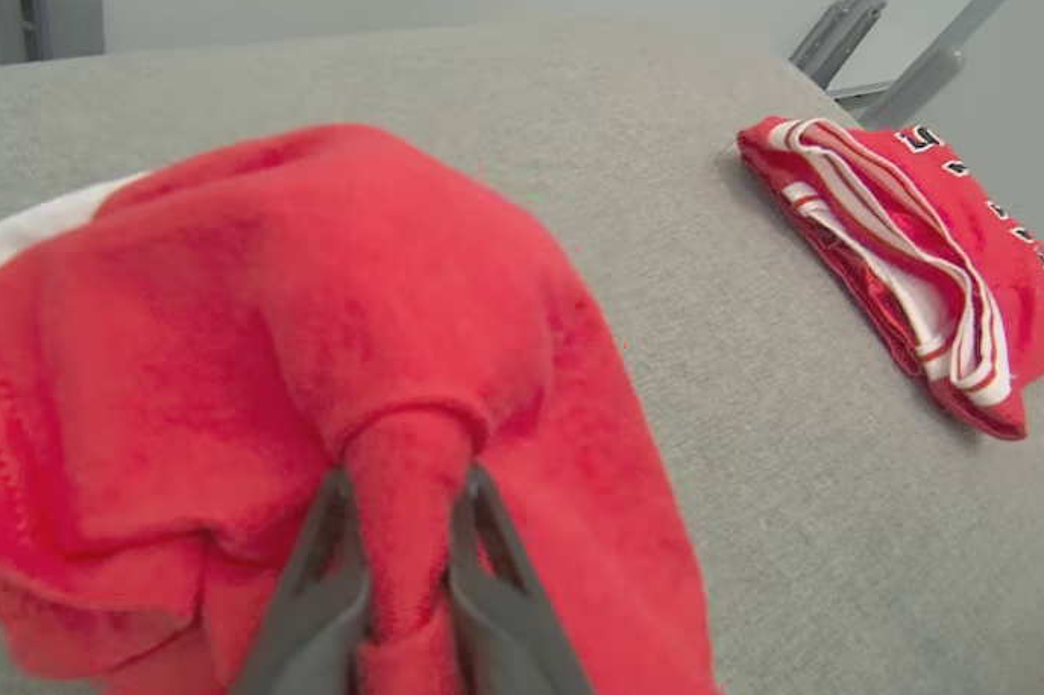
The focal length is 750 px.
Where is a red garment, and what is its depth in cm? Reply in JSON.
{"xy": [979, 308], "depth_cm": 32.7}
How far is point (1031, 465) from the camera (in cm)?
33.7
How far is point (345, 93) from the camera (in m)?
0.319
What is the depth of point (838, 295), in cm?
34.5
